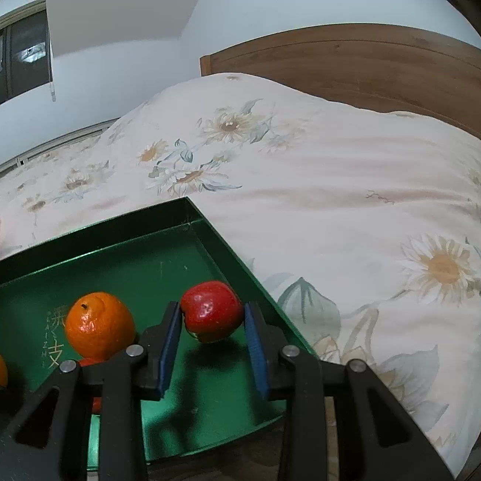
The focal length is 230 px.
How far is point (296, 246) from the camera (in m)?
0.186
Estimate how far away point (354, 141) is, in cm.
28.2
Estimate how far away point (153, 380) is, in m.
0.065
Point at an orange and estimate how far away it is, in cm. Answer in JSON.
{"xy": [98, 324], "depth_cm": 10.6}
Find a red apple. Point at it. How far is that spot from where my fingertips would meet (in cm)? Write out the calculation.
Where the fingertips would meet: pixel (214, 310), depth ≈ 12.9 cm
Red apple: pixel (213, 309), depth ≈ 10.6 cm
Forward = object depth - fingertip depth = 10.6 - 12.9 = -2.3 cm
Right of the fingertips ≈ -0.1 cm
Down from the fingertips ≈ -0.7 cm
Distance = √(forward² + right² + down²) = √((-2.3)² + (-0.1)² + (-0.7)²) = 2.4 cm
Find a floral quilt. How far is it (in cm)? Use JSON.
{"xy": [363, 218], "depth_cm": 19.5}
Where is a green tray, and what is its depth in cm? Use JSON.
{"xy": [145, 256], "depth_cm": 21.2}
